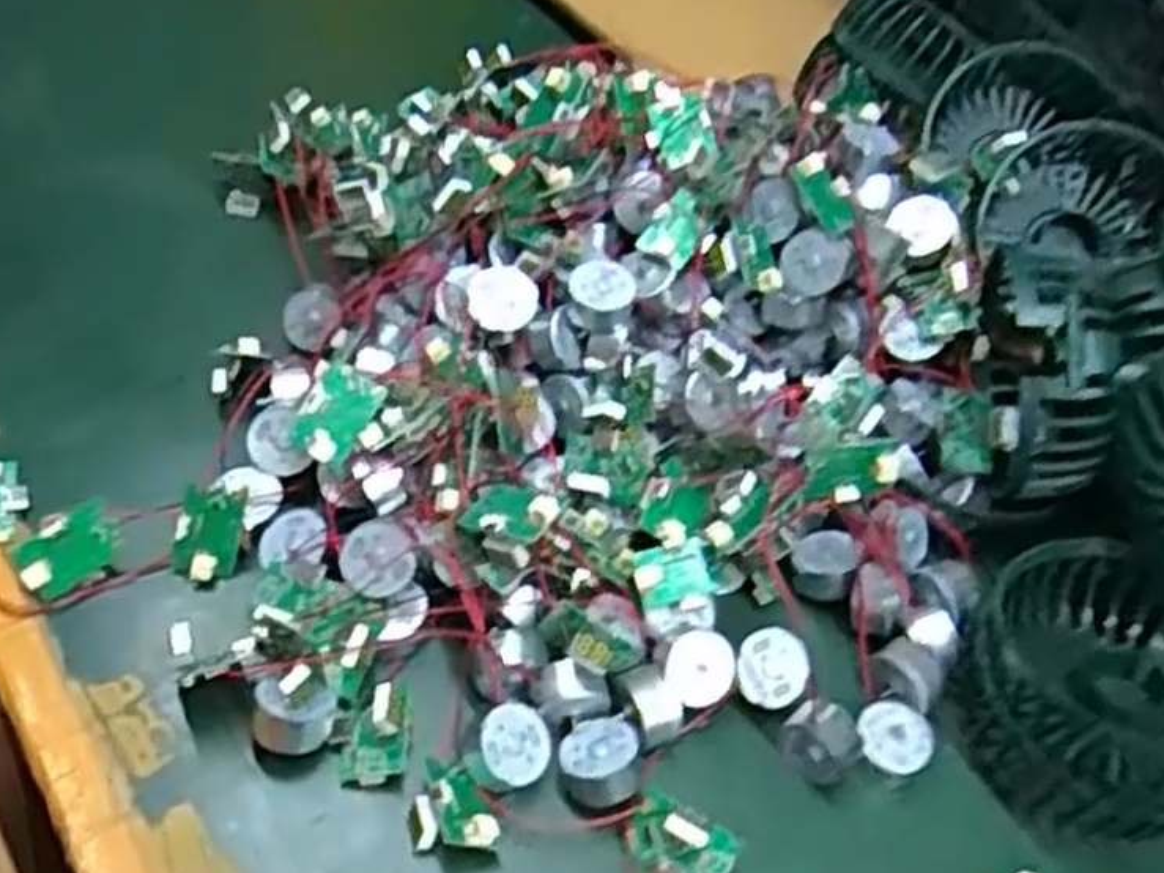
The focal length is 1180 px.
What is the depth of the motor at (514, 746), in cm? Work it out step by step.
Opposite edges: (508, 701), (508, 792)
Physical size ≈ 2.7 cm
Size in pixels = 792 − 701 = 91 px
Distance from the camera = focal length × physical size / size in pixels = 1180 × 2.7 / 91 = 35.0 cm
